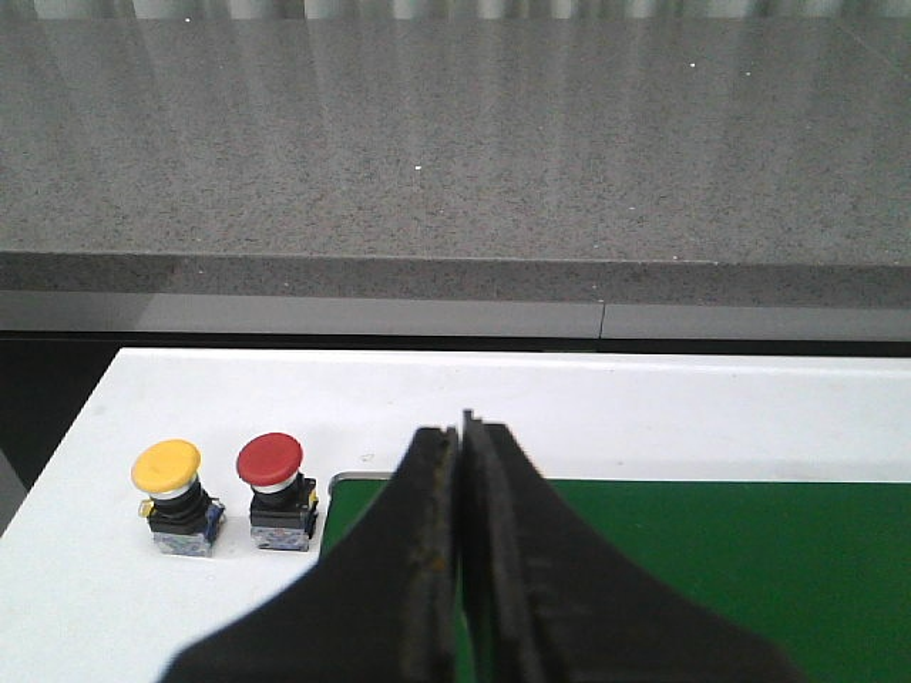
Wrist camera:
the green belt vs the white table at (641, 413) farther ... the white table
the yellow button at (168, 485) span across ... 1.5 in
camera-to-red button at (274, 477) distance ... 16.1 in
